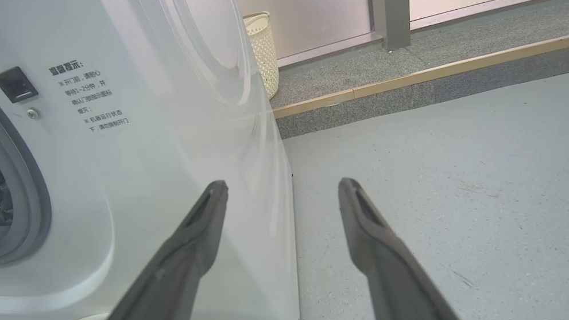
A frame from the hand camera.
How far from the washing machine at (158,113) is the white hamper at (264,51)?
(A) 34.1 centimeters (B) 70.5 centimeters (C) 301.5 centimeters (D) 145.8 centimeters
(B)
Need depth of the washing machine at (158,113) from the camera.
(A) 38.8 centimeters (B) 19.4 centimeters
(B)
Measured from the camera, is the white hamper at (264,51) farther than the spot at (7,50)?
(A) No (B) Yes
(B)
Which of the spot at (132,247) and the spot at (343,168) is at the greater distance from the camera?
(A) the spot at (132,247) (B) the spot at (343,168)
(B)
